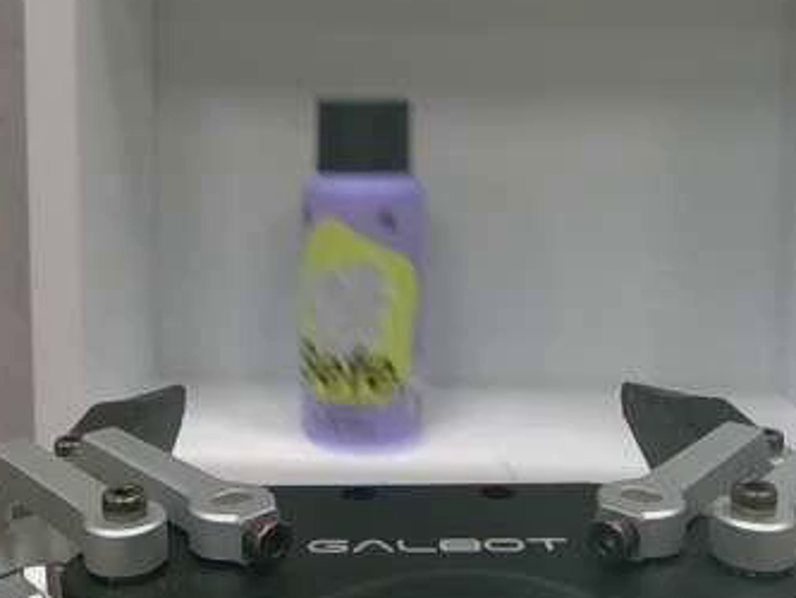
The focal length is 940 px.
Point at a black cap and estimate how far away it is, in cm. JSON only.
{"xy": [362, 132], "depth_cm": 32.6}
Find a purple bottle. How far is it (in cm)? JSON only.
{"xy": [366, 216], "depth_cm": 32.2}
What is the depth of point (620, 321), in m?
0.400
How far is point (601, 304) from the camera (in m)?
0.400
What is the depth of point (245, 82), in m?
0.402
